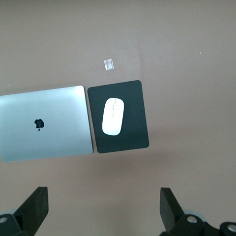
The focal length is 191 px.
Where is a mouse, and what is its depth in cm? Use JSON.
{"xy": [113, 116], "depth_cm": 57.0}
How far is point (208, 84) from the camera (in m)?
0.552
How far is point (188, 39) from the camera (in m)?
0.537
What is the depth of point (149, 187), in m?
0.609
